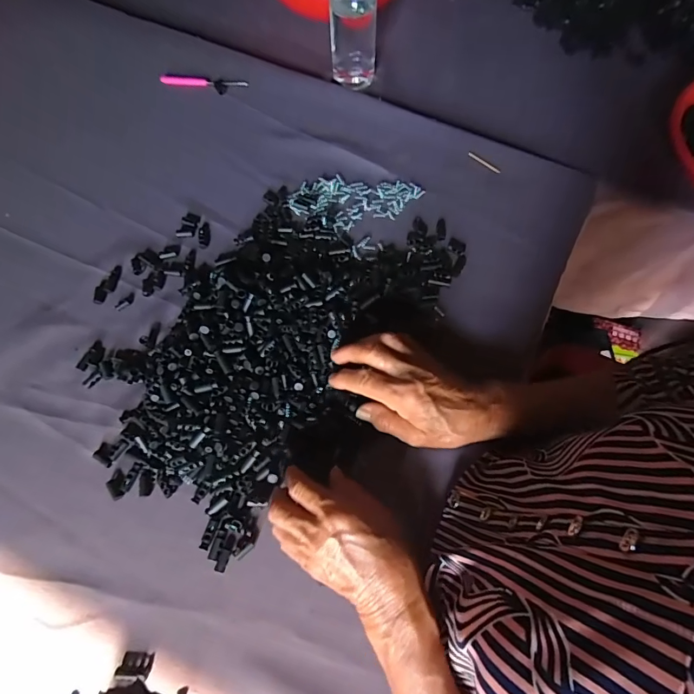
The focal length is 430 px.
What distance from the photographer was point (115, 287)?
46.0 centimetres

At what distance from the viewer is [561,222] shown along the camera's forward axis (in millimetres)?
496

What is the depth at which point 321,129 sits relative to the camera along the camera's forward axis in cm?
54.9

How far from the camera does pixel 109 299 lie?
454 mm

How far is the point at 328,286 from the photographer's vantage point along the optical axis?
1.469ft

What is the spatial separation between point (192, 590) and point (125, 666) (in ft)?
0.23

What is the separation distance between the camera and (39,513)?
14.83 inches

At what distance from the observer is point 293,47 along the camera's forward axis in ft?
2.08

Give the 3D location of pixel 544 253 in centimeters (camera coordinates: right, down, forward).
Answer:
(22.2, -10.6, 48.2)

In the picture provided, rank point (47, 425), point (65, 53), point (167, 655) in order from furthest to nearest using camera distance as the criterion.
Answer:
point (65, 53), point (47, 425), point (167, 655)

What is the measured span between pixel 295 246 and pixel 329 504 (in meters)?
0.28

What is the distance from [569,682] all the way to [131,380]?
0.40 m

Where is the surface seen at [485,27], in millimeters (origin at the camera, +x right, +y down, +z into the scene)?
(219, -506, 681)

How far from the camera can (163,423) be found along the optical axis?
1.260 ft

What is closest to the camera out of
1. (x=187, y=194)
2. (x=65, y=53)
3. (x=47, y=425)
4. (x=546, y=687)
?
(x=546, y=687)

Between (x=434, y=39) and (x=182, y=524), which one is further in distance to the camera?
(x=434, y=39)

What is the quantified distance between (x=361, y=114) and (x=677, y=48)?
48.2 centimetres

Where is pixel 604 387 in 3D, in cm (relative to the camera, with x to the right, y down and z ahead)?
(22.4, 3.6, 37.3)

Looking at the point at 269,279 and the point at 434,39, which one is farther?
the point at 434,39

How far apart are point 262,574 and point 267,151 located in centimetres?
47.5

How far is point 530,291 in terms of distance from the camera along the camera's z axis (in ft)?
1.53

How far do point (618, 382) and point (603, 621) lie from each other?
24.4cm

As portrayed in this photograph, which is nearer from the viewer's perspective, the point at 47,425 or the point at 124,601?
the point at 124,601
